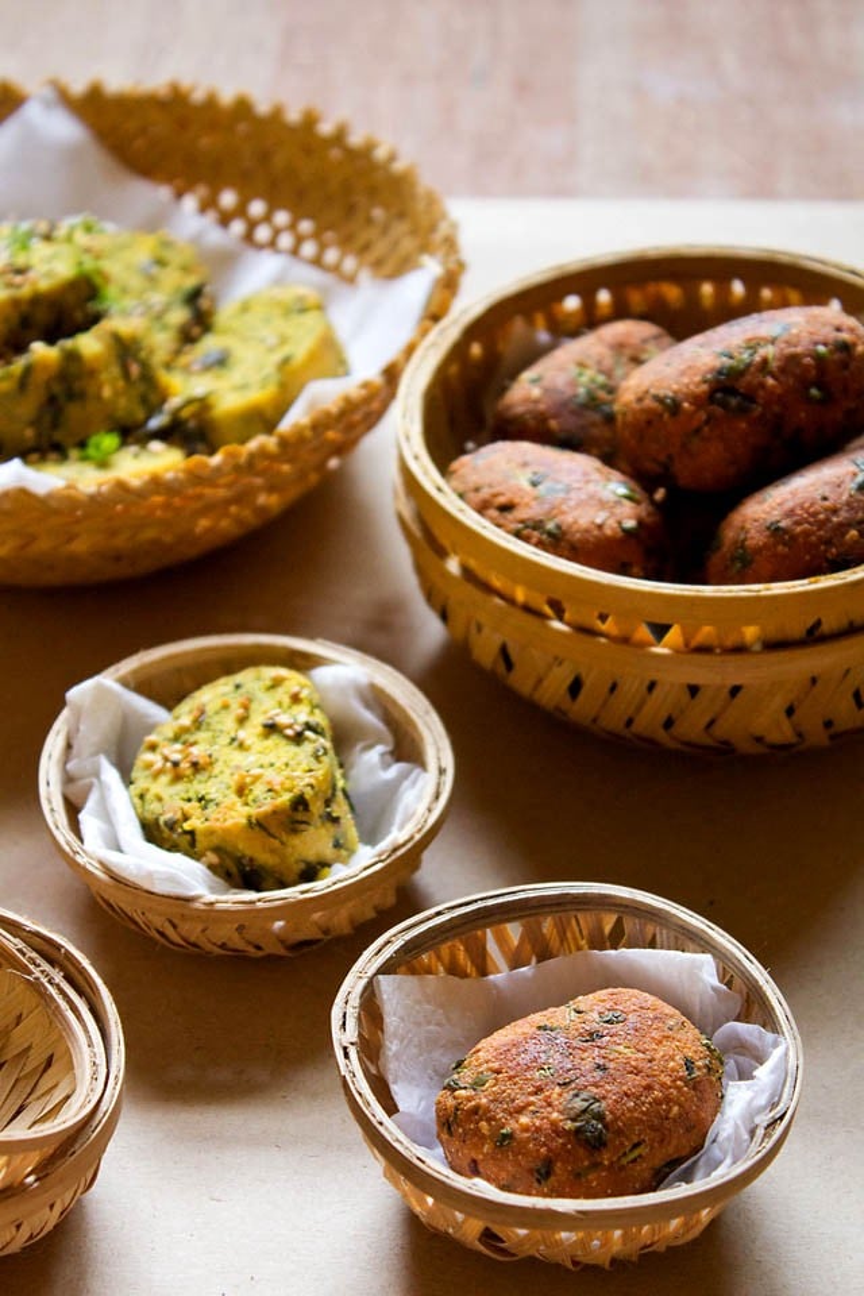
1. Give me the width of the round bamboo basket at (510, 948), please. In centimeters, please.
A gripper closing on the round bamboo basket at (510, 948) needs an opening of about 9.5 cm.
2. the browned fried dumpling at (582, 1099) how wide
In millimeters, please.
A grasp on the browned fried dumpling at (582, 1099) requires a jaw opening of about 41 mm.
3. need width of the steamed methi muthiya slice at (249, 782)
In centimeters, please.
From the image, the width of the steamed methi muthiya slice at (249, 782) is estimated at 5.1 cm.
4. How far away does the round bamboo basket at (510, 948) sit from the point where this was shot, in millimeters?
The round bamboo basket at (510, 948) lies at roughly 542 mm from the camera.
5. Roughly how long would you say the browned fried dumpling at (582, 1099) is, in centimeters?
The longest side of the browned fried dumpling at (582, 1099) is approximately 6.1 cm.
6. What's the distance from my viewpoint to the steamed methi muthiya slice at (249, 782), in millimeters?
In this image, the depth of the steamed methi muthiya slice at (249, 782) is roughly 563 mm.
